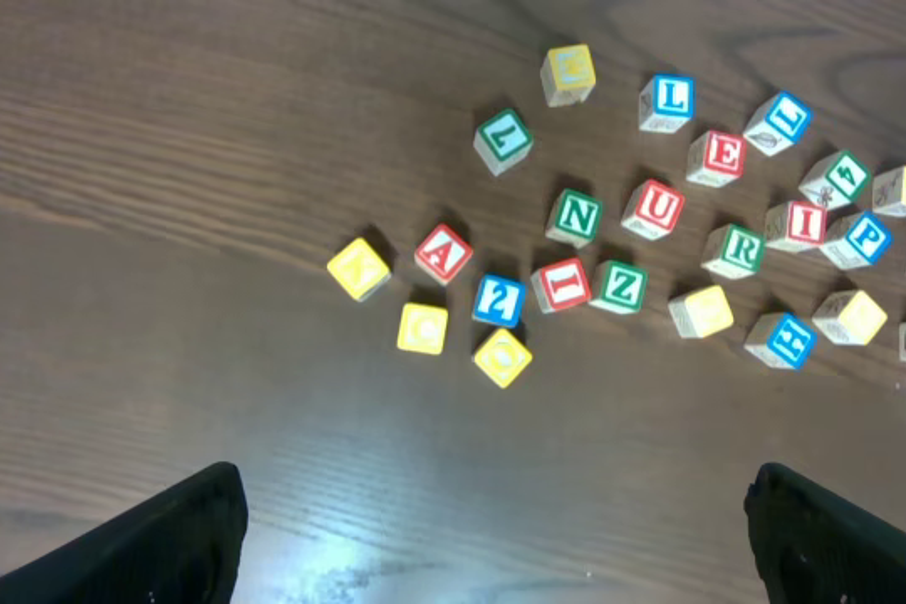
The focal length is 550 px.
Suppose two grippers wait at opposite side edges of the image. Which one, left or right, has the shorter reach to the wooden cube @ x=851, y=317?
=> right
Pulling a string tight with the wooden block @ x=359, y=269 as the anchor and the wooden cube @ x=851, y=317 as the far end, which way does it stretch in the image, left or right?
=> right
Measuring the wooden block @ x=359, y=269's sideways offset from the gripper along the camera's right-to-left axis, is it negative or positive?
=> positive
